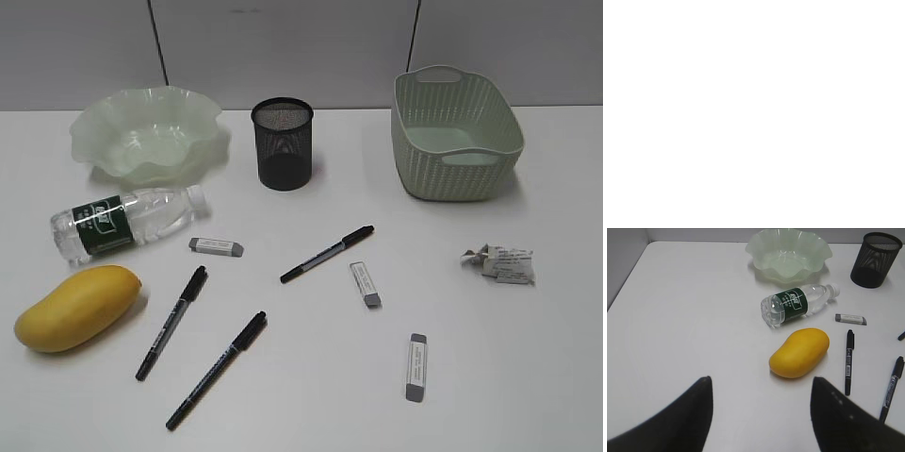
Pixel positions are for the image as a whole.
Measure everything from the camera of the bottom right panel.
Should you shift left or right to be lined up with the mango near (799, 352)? Right, as far as I can tell.
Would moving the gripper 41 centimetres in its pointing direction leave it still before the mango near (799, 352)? No
